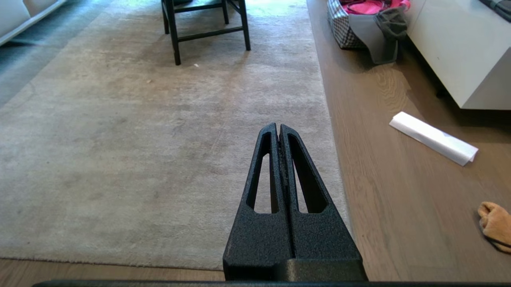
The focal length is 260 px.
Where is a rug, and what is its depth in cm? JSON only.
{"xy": [139, 152], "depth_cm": 96.7}
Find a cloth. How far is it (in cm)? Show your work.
Location: (496, 225)
Edge pixels: (494, 203), (494, 245)
Span in the image = 245 - 203 = 42 px
True span ~ 12.4 cm
Depth = focal length * true span / span in the image = 260 * 12.4 / 42 = 76.8 cm
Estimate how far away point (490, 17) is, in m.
0.85
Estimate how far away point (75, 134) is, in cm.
102.0
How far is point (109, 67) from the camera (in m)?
1.33
